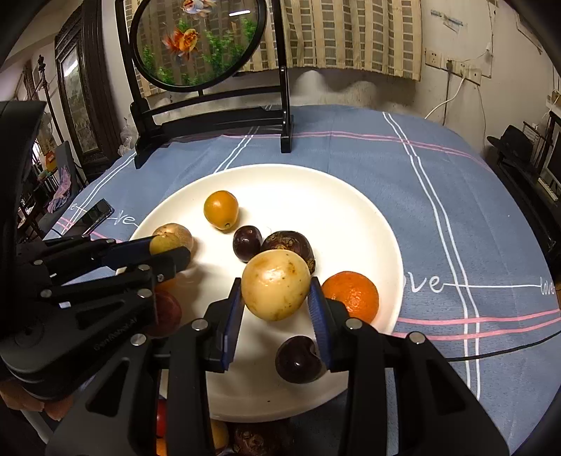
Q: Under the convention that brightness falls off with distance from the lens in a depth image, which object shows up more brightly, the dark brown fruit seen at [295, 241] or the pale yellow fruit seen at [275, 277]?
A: the pale yellow fruit
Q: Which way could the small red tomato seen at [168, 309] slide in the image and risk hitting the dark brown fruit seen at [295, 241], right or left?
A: right
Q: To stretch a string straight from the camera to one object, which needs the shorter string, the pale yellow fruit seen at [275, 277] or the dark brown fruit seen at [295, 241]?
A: the pale yellow fruit
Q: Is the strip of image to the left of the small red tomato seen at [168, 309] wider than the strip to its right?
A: no
